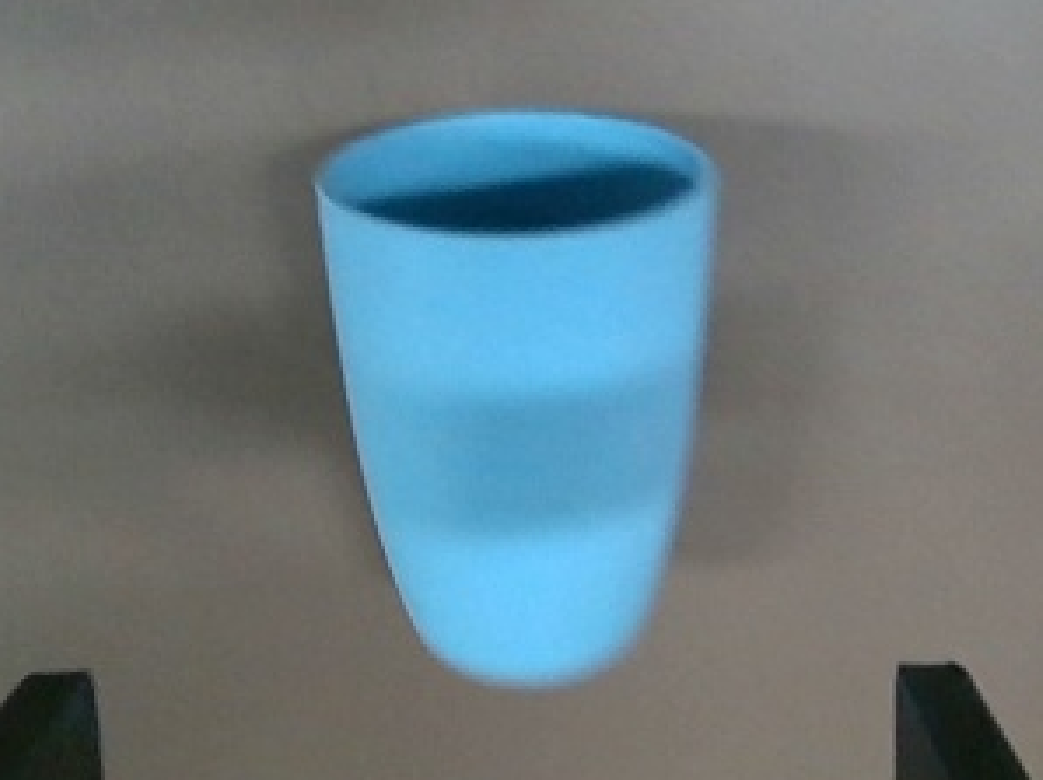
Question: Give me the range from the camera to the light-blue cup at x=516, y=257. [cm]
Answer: 22.5

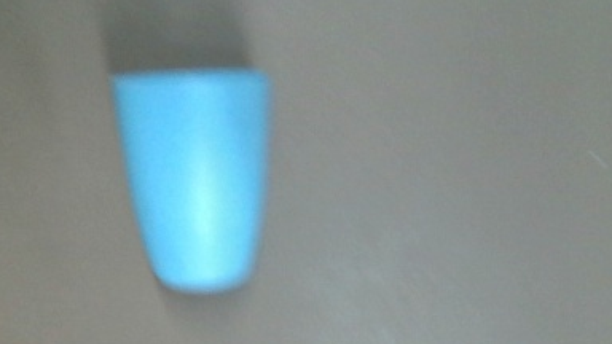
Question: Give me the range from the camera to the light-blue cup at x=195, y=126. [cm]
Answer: 28.8

